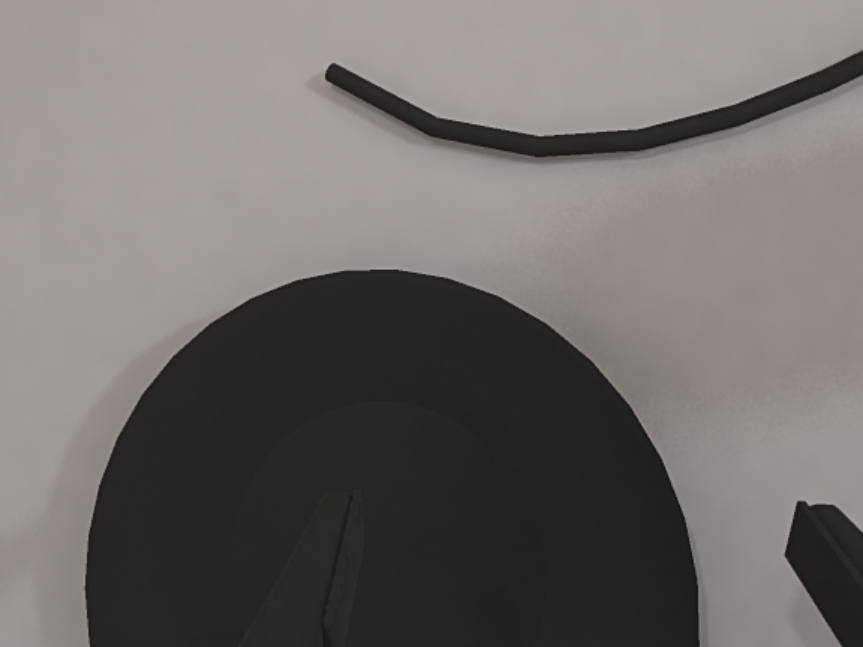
The lateral shift required before the jaws line up with the plate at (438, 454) is 24 mm to the left.
Along where the gripper points, the separation between its tips and the plate is 56 mm.
You point straight at the surface at (739, 241) after moving 49 mm to the right and 27 mm up.
Projected onto the approach axis, the distance from the fingertips to the surface at (739, 241) comes to 70 mm.
